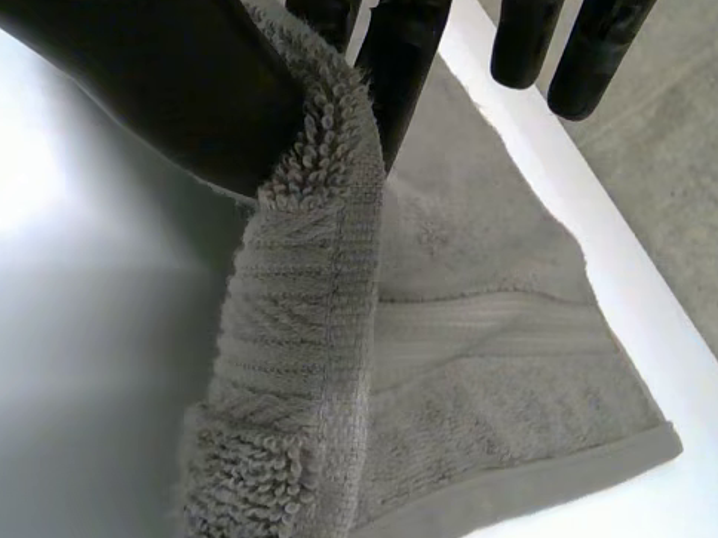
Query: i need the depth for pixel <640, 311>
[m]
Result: Looks like 0.531 m.
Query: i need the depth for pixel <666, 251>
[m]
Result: Looks like 0.643 m.
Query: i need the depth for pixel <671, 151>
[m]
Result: Looks like 0.638 m.
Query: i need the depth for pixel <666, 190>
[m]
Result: Looks like 0.642 m.
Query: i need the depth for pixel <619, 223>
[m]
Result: Looks like 0.647 m.
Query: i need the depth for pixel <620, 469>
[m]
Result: Looks like 0.339 m.
